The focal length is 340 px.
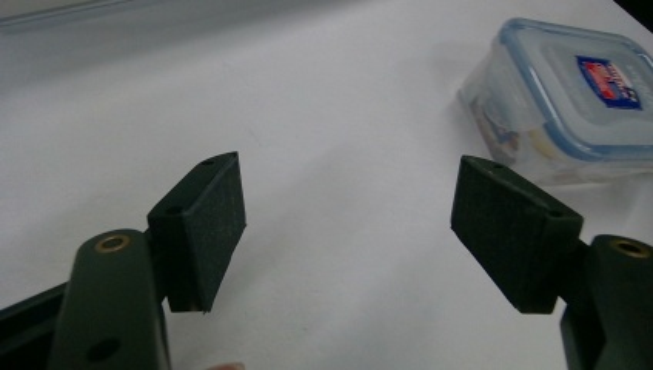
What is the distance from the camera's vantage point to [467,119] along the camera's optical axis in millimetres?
216

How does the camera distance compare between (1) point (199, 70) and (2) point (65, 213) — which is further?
(1) point (199, 70)

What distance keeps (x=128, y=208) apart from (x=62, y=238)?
2.3cm

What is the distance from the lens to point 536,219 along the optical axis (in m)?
0.074

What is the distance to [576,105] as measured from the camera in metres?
0.173

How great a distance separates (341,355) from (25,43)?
192 millimetres

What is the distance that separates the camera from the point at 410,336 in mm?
141

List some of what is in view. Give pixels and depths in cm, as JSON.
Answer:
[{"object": "blue-rimmed lid", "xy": [570, 100], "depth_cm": 17.3}]

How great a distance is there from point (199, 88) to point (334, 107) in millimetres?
71

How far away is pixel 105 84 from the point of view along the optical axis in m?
0.152

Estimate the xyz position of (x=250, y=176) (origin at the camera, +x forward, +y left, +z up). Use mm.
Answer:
(153, 35, 4)

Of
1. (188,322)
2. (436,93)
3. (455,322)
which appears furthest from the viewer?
(436,93)

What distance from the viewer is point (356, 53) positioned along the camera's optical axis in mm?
213

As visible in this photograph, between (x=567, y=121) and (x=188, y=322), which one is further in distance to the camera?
(x=567, y=121)

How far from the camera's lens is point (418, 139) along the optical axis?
19.5 cm

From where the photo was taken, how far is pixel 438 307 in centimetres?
15.1

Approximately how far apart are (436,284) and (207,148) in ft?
0.405

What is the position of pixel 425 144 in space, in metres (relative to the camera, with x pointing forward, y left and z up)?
(0.195, -0.058, 0.024)
